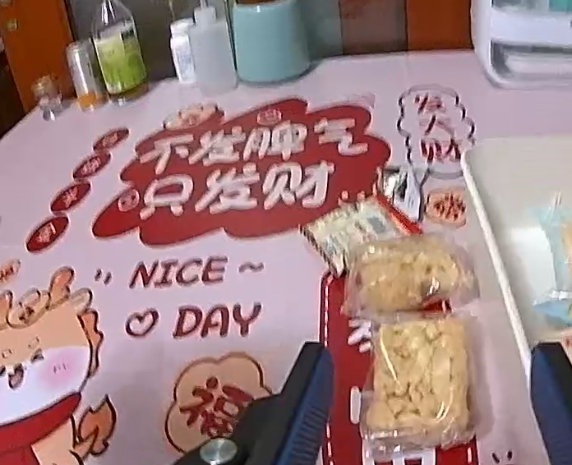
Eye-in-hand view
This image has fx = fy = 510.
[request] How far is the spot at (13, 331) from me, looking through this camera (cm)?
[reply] about 42.2 centimeters
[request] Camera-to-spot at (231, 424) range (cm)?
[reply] about 31.3 centimeters
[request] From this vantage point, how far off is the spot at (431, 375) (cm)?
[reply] about 27.5 centimeters
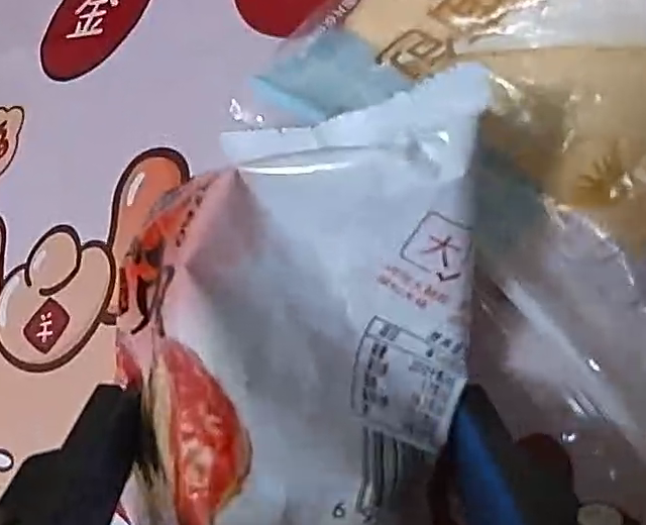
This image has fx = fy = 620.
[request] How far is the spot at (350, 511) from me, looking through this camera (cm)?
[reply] about 9.3 centimeters
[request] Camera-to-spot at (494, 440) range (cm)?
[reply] about 9.6 centimeters
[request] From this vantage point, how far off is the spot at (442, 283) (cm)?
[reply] about 10.2 centimeters
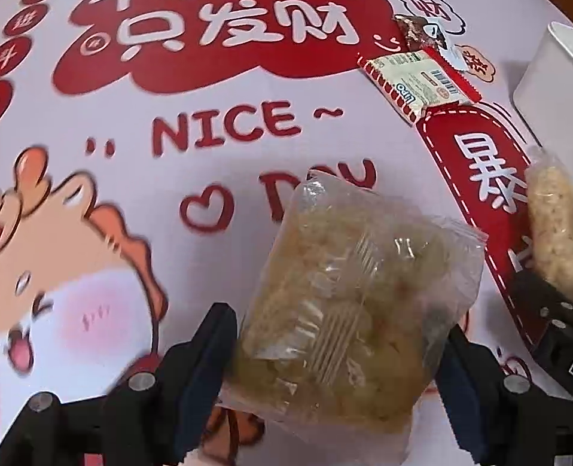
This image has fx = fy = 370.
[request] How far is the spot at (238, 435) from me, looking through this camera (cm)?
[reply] about 14.5 centimeters
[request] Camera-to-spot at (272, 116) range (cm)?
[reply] about 22.8 centimeters
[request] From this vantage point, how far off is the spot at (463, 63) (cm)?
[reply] about 27.4 centimeters
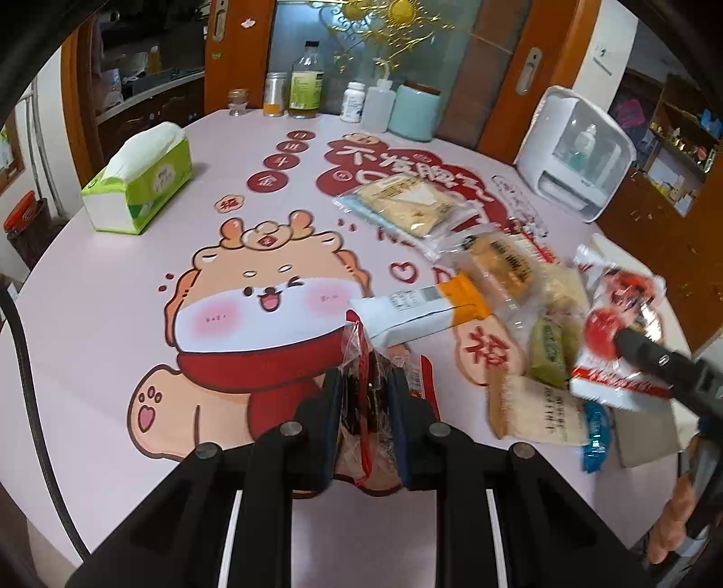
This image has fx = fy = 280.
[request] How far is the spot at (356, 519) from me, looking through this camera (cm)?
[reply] about 13.5 centimeters
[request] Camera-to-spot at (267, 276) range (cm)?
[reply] about 23.4 centimeters
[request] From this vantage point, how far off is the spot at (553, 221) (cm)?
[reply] about 47.2 centimeters
